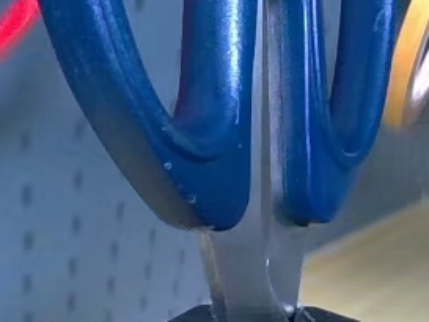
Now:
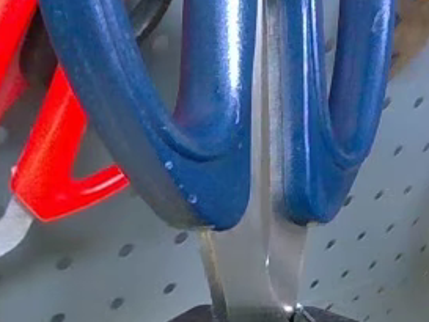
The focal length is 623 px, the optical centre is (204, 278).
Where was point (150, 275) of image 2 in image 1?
[55, 166]
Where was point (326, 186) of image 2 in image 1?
on the gripper
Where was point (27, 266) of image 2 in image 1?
out of view
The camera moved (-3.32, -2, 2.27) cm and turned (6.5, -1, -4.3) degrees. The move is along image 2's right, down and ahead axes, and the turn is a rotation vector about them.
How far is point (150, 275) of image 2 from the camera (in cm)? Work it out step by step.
Same point in image 1: (55, 166)
Lens distortion: small
With the camera's turn undone = (55, 166) rotated by (-6.5, 1, 4.3) degrees = (75, 228)
Disparity in x = 75 - 150 = -75 px
Pixels from centre = 75 - 204 = -129 px
Depth = (focal length · move right - pixels from centre · move ahead) / disparity = (623 · (-3.32) - (-129) · 2.27) / (-75) = (-2068.36 - (-292.83)) / (-75) = -1775.53 / (-75) = 23.7 cm
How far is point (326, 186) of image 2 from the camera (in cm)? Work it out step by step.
Same point in image 1: it moves with the camera, so can't triangulate
Depth ≈ 9.9 cm
